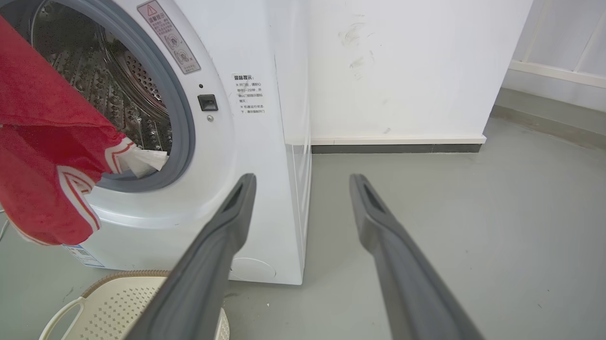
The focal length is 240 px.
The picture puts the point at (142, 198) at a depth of 0.444 meters.
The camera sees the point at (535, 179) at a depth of 0.820 meters.
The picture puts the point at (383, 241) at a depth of 0.079 meters.
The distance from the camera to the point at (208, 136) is 0.344 meters.
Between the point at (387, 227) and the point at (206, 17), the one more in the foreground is the point at (387, 227).
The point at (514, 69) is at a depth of 1.178 meters.
